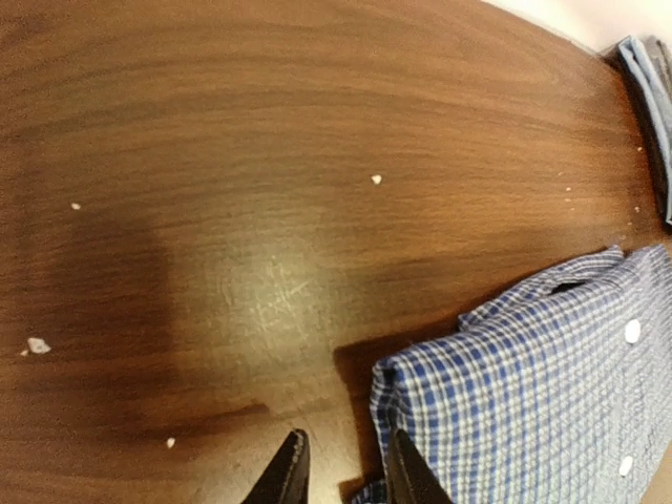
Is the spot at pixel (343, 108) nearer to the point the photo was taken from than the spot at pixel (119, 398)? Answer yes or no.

No

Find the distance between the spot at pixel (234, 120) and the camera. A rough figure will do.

About 116 millimetres.

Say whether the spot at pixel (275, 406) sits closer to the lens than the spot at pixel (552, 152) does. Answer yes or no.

Yes

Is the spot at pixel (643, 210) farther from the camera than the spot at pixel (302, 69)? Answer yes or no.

Yes

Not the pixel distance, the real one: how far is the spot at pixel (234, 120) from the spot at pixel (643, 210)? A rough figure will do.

Estimated: 357 millimetres.

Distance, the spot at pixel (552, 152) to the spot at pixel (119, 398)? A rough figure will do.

I'd say 255 millimetres.

